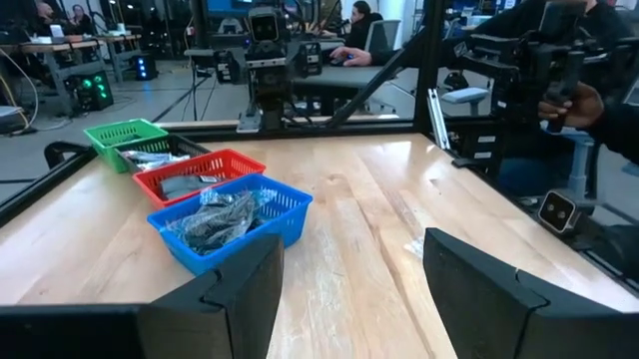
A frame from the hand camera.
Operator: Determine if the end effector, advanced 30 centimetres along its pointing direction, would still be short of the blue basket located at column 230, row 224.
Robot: no
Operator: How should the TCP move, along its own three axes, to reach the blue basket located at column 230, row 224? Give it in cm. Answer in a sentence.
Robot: Go 10.7 centimetres to the left, 10.1 centimetres down and 20.5 centimetres forward.
